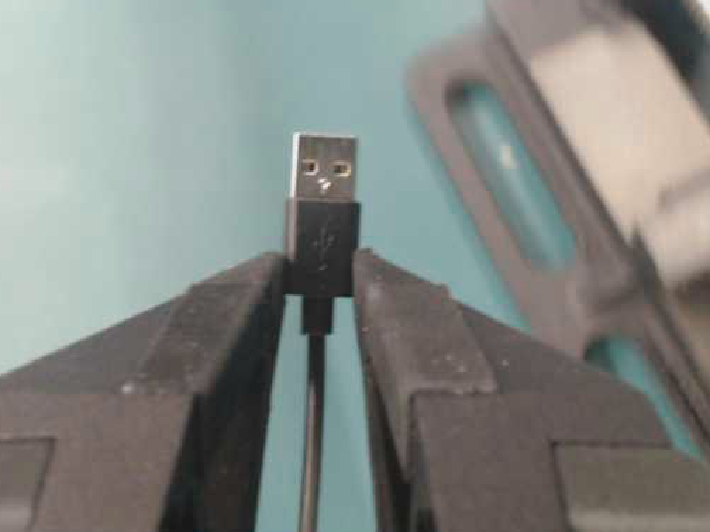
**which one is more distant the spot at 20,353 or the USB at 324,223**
The spot at 20,353 is deeper.

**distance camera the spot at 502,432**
Estimated at 7.9 centimetres.

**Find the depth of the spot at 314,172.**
Estimated at 16.2 centimetres.

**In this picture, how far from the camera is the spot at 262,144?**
Estimated at 28.8 centimetres.

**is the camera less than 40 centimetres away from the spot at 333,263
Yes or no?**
Yes.

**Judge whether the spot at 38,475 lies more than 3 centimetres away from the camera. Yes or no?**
Yes.

